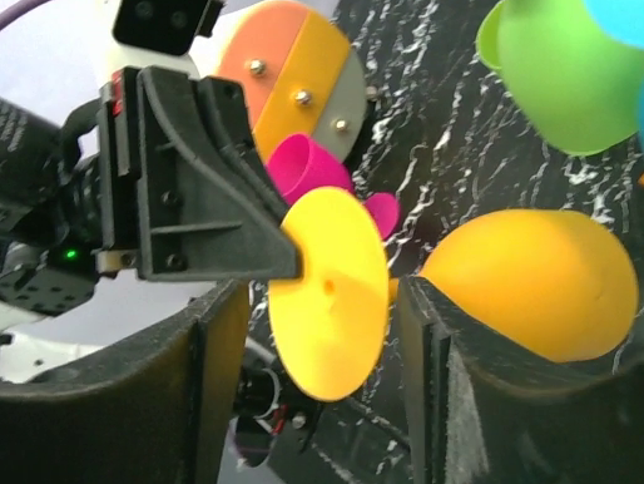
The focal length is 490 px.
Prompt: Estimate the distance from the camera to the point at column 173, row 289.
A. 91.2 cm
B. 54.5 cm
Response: A

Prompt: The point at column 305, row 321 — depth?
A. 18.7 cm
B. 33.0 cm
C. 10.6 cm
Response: A

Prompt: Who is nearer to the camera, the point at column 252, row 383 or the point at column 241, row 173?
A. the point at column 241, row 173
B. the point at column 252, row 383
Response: A

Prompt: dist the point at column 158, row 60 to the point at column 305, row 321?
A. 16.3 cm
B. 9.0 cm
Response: A

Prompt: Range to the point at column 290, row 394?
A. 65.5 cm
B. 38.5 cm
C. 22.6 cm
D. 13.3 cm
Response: A

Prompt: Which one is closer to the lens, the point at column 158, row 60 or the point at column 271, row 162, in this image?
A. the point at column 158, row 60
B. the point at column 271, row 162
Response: A

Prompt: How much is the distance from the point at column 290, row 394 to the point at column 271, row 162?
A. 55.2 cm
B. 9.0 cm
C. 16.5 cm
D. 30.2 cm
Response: D

